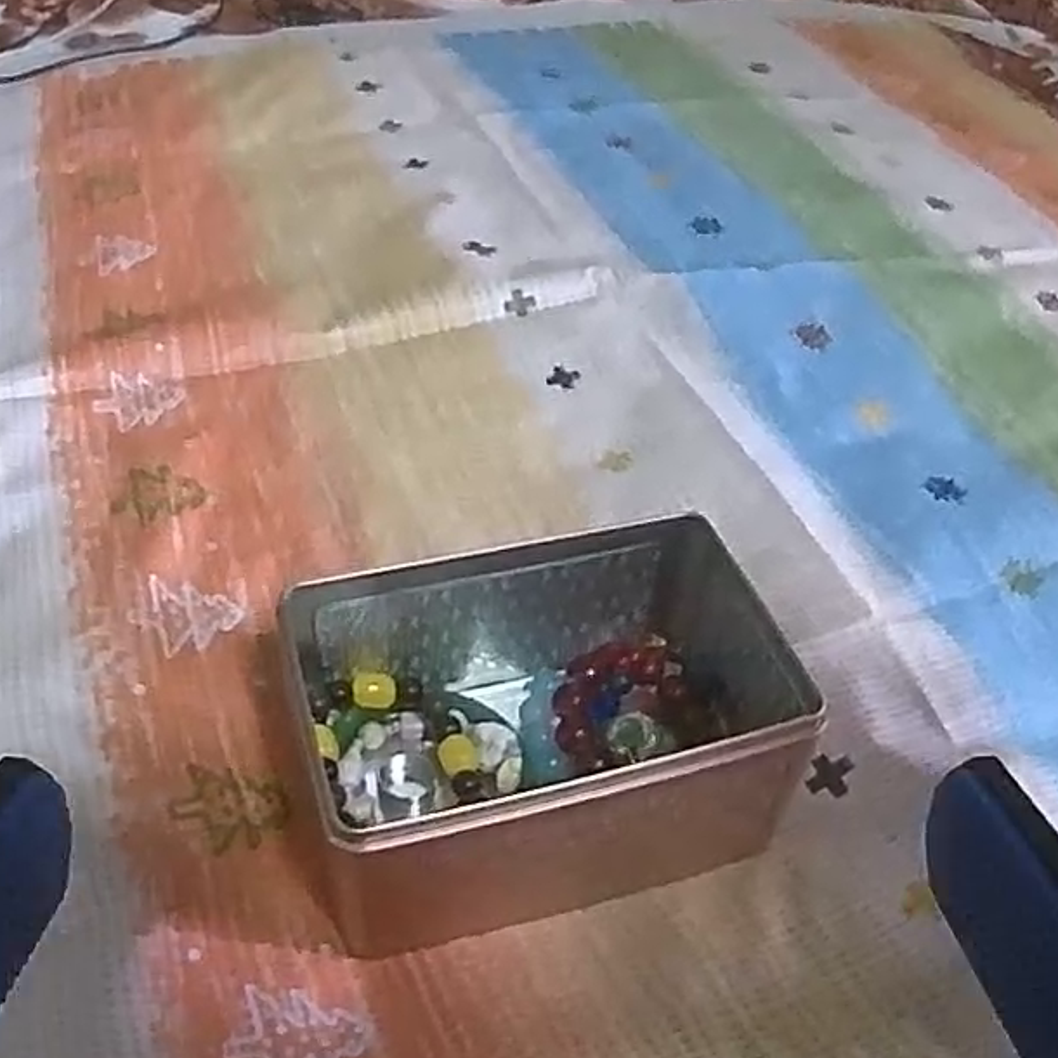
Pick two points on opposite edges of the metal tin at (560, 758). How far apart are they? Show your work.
Actual size ≈ 11.2 cm
Endpoints: (522, 545), (586, 904)
Size in the image = √((586 − 522)² + (904 − 545)²) = 365 px
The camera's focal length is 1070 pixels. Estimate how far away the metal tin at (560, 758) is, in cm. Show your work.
Distance = focal length × actual size / size in the image = 1070 × 11.2 / 365 = 32.8 cm
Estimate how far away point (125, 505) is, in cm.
41.1
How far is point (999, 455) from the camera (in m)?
0.48
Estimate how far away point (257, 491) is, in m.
0.43
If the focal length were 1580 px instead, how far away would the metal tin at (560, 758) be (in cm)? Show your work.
Distance = focal length × actual size / size in the image = 1580 × 11.2 / 365 = 48.5 cm
